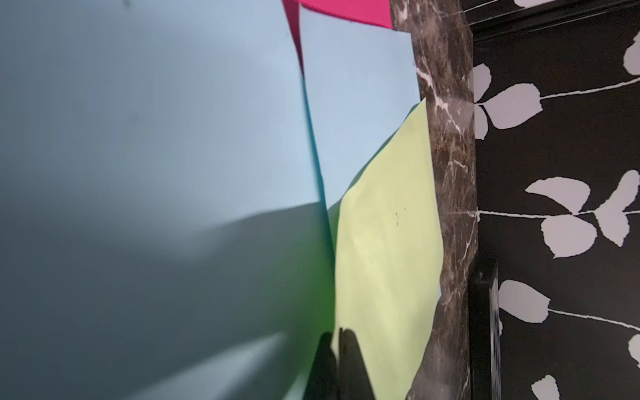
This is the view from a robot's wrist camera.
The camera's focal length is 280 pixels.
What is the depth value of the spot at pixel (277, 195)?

9.0 centimeters, roughly.

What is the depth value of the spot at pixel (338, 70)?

11.6 centimeters, roughly.

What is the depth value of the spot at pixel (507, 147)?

53.9 centimeters, roughly.

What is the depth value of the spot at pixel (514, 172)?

53.7 centimeters, roughly.

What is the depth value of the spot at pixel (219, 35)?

7.1 centimeters, roughly.

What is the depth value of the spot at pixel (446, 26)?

29.6 centimeters, roughly.

